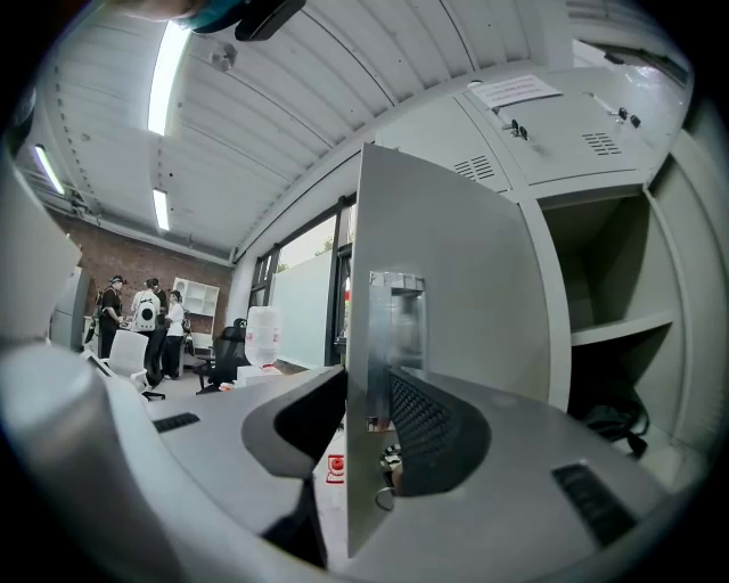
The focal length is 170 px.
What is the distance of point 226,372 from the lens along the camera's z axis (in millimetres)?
1475

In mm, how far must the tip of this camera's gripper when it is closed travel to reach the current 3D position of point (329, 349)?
1388

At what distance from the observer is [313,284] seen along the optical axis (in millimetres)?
1925

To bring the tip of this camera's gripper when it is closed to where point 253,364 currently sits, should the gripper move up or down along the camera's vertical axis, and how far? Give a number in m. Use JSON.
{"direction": "down", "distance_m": 0.550}

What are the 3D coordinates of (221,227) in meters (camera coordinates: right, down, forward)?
(-3.050, -1.211, 2.839)

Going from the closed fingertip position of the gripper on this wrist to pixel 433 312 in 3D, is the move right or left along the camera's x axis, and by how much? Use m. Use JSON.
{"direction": "right", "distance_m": 0.059}

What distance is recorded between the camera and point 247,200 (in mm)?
2248

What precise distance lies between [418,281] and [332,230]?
199.8 cm

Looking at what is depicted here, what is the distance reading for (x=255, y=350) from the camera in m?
1.09

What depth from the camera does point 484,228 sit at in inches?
6.18

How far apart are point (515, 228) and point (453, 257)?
0.408 feet

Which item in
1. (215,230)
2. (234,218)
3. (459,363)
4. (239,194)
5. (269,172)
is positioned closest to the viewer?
(459,363)

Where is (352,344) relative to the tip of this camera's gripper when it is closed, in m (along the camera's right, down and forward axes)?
(-0.004, -0.012, 0.008)

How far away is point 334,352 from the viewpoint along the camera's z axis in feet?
4.54

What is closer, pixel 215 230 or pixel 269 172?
pixel 269 172

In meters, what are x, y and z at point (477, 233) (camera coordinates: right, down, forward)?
(0.111, -0.052, 0.153)

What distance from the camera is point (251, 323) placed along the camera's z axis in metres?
1.15

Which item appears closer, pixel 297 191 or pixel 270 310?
pixel 270 310

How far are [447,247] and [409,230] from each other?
0.04 m

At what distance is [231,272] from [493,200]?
5125 mm

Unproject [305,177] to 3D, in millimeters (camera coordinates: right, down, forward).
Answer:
(-722, -1254, 1736)

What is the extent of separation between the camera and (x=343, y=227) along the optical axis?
173.0 centimetres

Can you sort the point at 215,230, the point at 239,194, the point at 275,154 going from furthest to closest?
the point at 215,230, the point at 239,194, the point at 275,154

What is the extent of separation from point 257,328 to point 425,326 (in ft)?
4.48

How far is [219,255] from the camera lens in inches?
139.45

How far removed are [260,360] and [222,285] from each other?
12.402ft

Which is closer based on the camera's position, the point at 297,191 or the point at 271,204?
the point at 297,191
